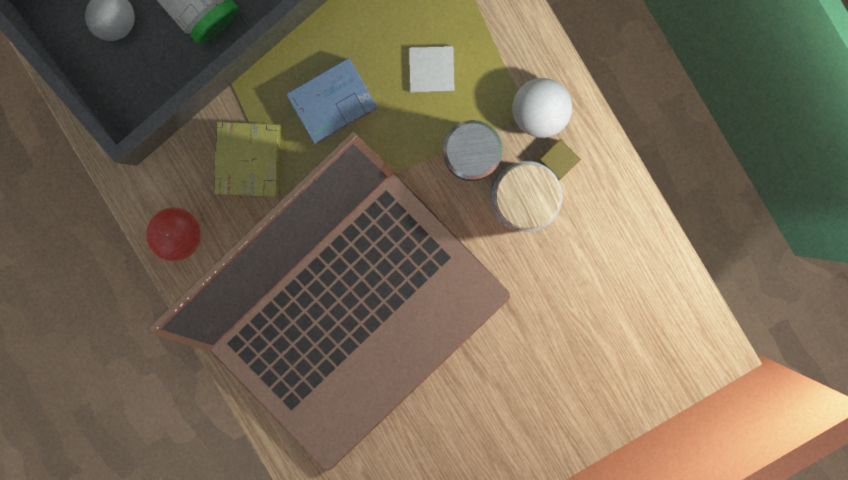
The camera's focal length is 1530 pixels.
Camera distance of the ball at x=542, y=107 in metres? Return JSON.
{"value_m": 1.75}
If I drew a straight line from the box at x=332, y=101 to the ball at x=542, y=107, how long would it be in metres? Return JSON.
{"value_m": 0.25}
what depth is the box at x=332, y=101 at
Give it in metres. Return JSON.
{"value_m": 1.80}
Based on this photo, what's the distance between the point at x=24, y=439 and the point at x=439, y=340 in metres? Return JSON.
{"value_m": 1.10}
